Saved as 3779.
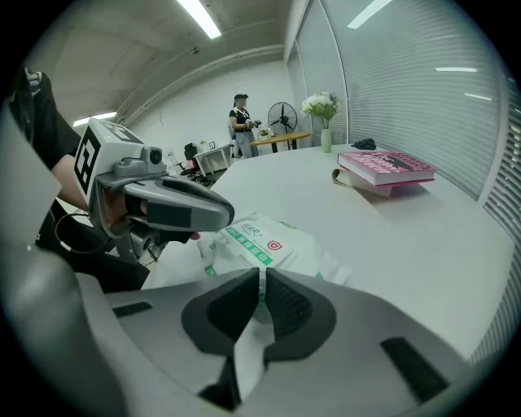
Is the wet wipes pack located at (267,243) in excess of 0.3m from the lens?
no
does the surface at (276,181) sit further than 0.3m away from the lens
yes
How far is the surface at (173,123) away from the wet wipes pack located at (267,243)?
It comes to 4.596m.
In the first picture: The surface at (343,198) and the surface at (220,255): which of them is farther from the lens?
The surface at (343,198) is the more distant one.
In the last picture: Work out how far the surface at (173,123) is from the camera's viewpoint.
The surface at (173,123) sits about 2.773m away.
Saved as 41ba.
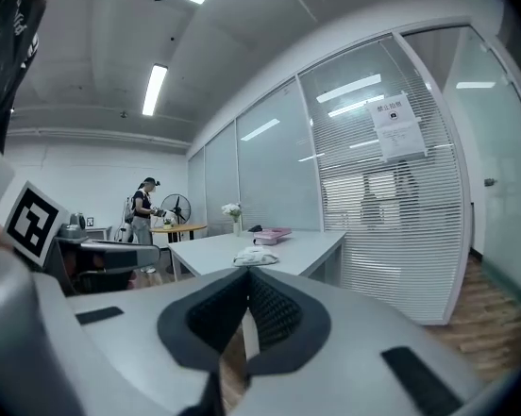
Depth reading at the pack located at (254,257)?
0.590m from the camera.
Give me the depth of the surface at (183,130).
It's roughly 3.460m from the lens.
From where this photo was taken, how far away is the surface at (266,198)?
Around 1.629m.
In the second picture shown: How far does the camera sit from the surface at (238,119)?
The surface at (238,119) sits about 1.924m away.
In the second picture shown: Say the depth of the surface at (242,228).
Roughly 1.954m from the viewpoint.
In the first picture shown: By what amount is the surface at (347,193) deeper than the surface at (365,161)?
Around 0.050m, I think.
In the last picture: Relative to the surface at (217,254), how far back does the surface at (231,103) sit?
1.271m farther.
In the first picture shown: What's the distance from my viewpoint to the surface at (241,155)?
It's roughly 2.373m from the lens.
